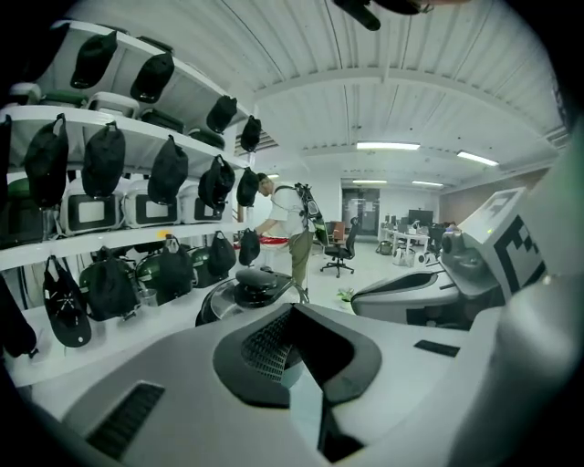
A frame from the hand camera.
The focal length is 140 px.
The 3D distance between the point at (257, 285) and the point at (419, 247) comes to 15.7ft.
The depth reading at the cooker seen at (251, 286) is 0.9ft.
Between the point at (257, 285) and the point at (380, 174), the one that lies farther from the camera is the point at (380, 174).
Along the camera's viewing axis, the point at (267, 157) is 13.1ft out.
